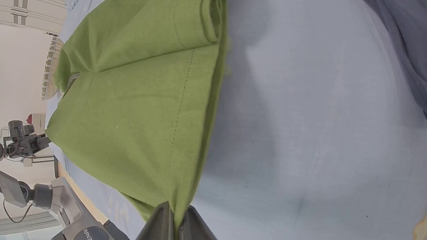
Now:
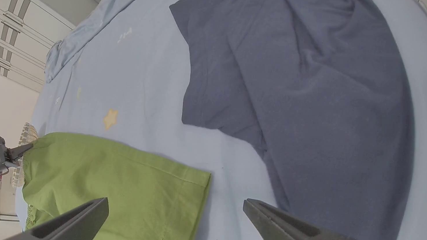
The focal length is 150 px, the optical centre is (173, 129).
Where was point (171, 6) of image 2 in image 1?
out of view
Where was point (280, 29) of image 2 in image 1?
out of view
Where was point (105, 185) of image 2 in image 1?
out of view
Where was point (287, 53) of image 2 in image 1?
out of view
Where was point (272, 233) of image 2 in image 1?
on the gripper
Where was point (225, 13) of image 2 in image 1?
out of view
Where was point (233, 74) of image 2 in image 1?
out of view
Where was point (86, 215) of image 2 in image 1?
on the gripper
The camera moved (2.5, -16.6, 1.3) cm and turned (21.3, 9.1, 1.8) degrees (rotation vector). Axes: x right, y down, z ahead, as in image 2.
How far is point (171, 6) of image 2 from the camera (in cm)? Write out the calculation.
Same point in image 1: out of view, so can't triangulate
Estimated depth ≈ 25.5 cm
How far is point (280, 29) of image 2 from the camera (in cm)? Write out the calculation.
Same point in image 1: out of view, so can't triangulate
Estimated depth ≈ 12.1 cm
